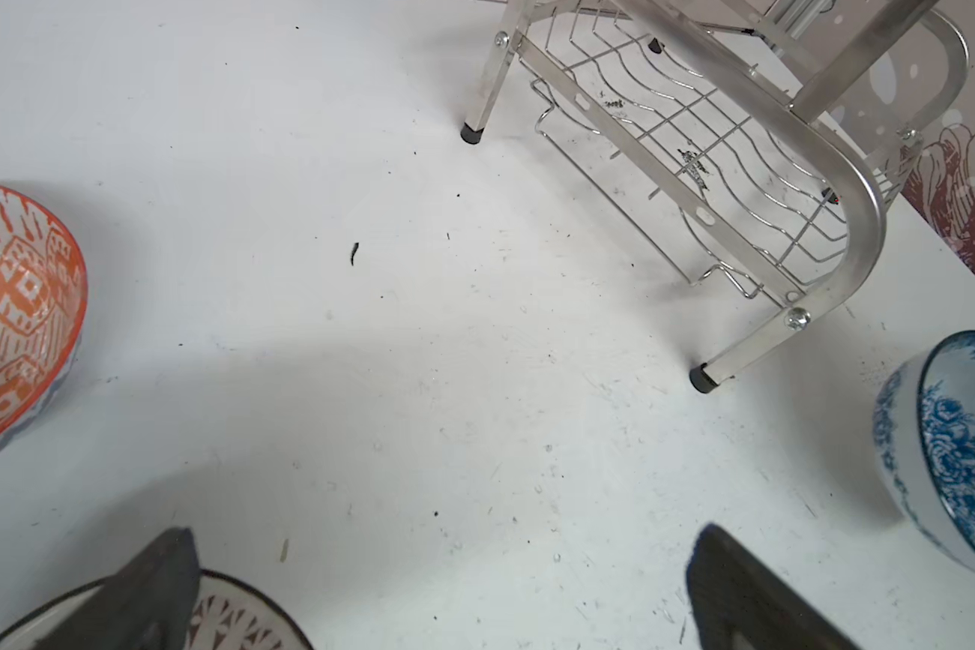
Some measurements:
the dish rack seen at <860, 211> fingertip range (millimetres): 236
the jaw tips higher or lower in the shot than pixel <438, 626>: higher
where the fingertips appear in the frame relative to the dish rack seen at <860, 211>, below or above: below
